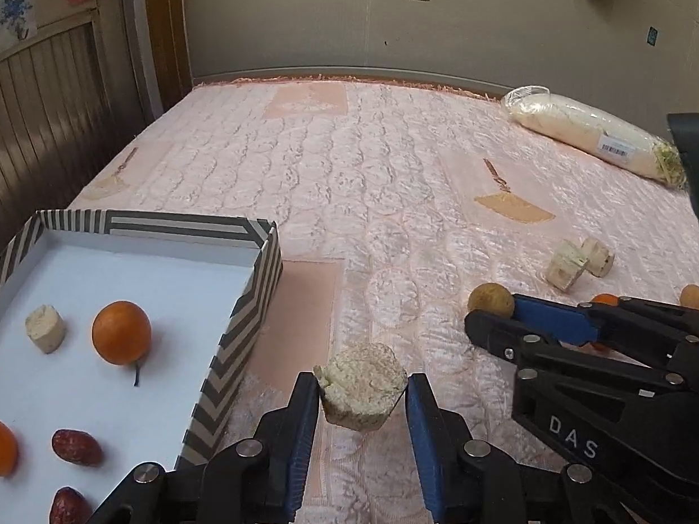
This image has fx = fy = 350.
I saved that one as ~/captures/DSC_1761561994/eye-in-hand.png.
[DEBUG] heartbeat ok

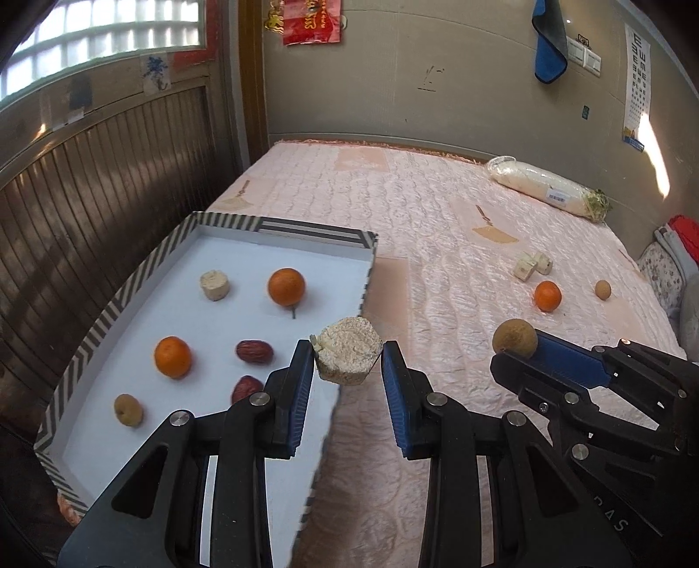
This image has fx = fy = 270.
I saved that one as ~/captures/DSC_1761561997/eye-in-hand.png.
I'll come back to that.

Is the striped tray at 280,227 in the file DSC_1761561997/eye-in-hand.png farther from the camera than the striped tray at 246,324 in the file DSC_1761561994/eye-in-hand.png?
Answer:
yes
